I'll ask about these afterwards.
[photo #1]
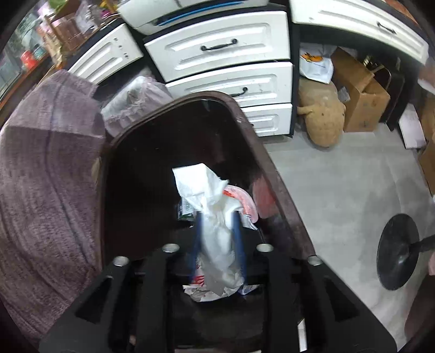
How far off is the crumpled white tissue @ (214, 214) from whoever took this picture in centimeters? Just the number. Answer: 11.2
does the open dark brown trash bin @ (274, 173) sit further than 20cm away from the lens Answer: no
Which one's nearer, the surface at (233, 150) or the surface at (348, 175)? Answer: surface at (233, 150)
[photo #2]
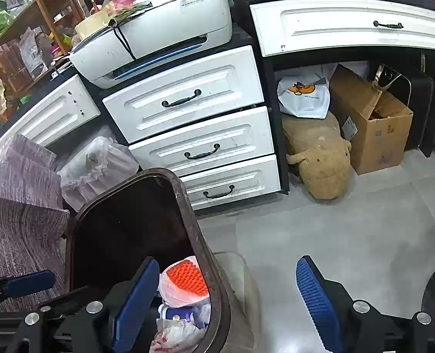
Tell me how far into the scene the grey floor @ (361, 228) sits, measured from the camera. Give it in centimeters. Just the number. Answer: 69.4
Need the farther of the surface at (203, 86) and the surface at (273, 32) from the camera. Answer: surface at (203, 86)
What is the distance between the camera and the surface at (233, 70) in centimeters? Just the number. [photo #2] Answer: 56.0
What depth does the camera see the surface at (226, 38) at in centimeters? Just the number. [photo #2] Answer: 50.3
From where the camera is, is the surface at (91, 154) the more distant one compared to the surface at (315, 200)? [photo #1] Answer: no
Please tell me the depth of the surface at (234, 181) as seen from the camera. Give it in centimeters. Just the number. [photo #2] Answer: 80.2
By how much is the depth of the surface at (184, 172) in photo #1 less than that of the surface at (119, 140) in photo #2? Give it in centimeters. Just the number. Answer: 54.9
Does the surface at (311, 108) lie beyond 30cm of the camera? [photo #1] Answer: yes
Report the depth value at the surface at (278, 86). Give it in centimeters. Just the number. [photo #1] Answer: 48.8
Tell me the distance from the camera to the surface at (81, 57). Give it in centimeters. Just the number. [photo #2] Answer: 46.4
